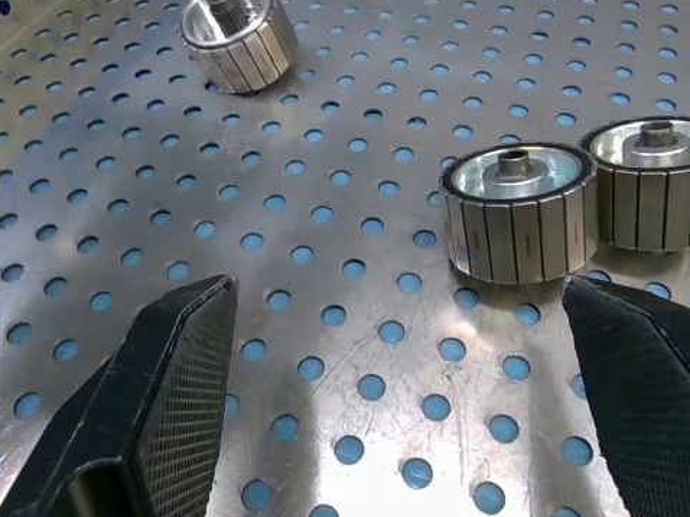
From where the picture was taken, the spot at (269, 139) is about 187mm away.
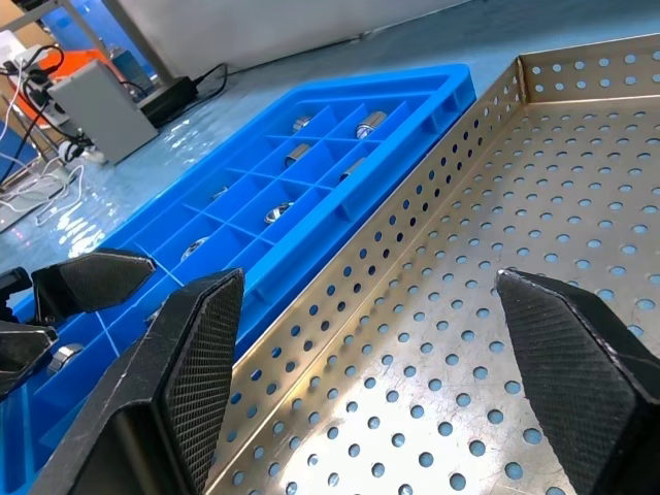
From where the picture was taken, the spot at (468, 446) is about 161mm away.
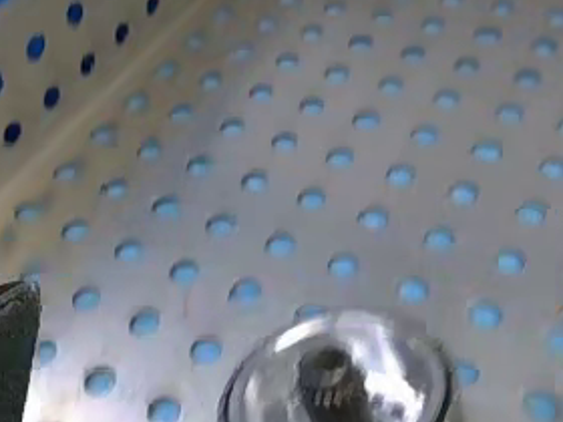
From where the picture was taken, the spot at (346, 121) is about 194mm away.
